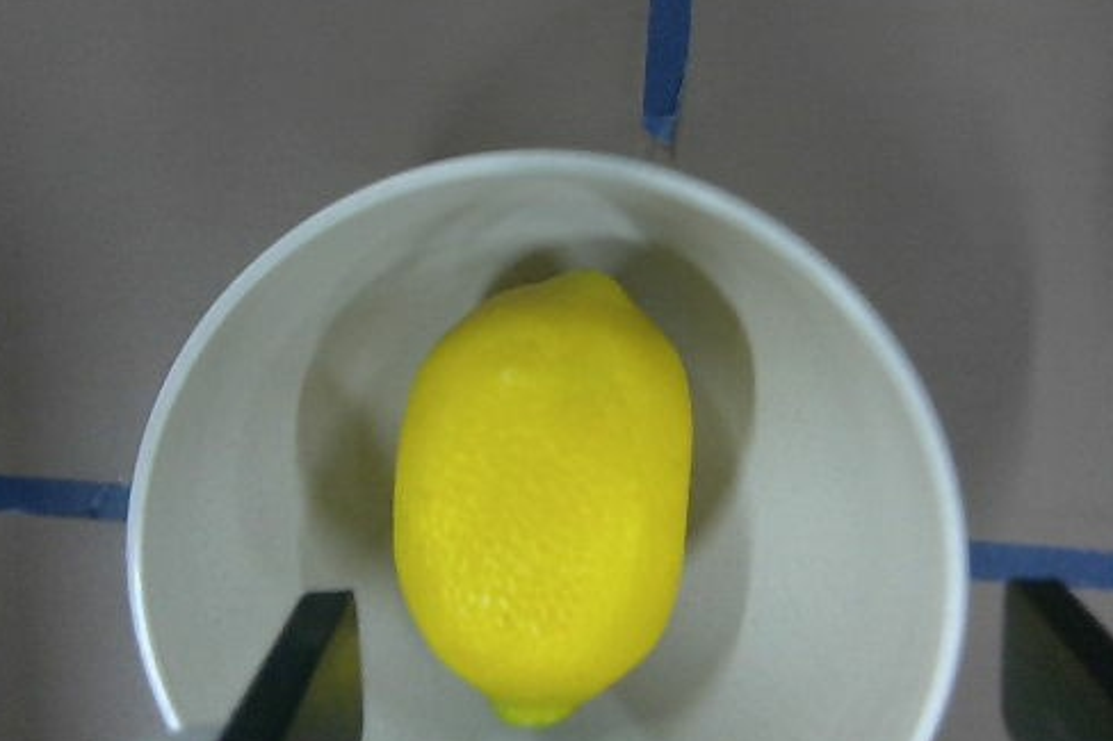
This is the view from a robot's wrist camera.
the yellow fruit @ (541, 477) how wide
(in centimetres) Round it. 6 cm
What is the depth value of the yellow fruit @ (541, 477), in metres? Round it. 0.20 m
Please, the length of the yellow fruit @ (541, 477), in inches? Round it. 4 in
